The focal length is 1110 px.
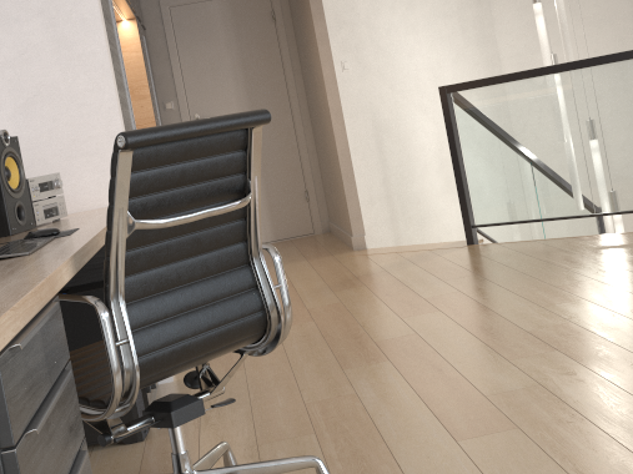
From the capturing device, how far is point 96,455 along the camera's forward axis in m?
3.67

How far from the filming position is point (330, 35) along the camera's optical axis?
7502 millimetres

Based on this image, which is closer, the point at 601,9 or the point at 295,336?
the point at 295,336

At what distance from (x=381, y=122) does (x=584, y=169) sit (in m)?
1.94

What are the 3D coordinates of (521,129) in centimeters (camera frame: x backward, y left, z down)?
(-653, -121, -64)

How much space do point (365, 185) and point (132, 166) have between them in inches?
212

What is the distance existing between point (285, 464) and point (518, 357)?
142 centimetres

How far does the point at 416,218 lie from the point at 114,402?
5890 mm

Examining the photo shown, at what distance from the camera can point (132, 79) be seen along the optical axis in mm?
7748

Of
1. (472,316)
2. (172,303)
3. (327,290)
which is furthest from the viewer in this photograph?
(327,290)

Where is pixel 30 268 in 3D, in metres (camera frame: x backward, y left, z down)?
(-2.30, 0.59, 0.06)

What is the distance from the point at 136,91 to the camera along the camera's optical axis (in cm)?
776

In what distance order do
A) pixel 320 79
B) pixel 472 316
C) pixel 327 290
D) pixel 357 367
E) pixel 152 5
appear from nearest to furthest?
pixel 357 367 < pixel 472 316 < pixel 327 290 < pixel 320 79 < pixel 152 5

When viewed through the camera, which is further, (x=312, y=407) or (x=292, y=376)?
(x=292, y=376)

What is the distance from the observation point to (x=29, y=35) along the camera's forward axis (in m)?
4.40

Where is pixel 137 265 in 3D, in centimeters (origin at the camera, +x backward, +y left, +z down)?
(-244, 39, 6)

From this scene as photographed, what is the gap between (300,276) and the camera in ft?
22.7

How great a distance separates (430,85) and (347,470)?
5697mm

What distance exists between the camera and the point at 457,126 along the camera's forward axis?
688 cm

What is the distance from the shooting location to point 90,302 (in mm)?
2340

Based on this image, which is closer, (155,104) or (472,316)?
(472,316)

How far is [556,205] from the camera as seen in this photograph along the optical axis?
649 centimetres

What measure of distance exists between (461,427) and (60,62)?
2.26 metres
